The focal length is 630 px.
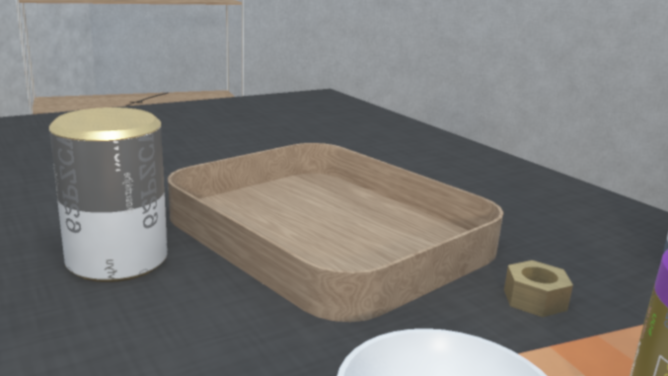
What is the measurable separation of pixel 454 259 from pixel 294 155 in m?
0.245

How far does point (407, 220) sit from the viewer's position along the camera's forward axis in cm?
56.1

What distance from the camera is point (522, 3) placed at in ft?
8.159

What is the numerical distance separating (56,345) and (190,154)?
1.232 ft

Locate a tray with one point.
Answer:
(334,227)

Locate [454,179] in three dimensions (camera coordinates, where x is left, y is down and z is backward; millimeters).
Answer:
(-129, -9, -682)

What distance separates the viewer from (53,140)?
0.407 metres

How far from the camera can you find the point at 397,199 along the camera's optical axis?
0.603m

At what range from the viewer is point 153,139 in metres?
0.422

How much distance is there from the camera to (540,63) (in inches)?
99.58

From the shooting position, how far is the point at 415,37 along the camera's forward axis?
2688 millimetres

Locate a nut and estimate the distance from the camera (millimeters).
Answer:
(537, 293), 425 millimeters

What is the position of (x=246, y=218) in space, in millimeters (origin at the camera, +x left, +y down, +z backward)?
(77, 27, -546)

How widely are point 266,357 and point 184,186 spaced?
0.243 m

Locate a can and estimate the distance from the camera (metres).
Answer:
[110, 192], 0.409 metres

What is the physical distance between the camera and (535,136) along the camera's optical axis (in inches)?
103.26

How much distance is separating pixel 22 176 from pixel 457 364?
485 mm
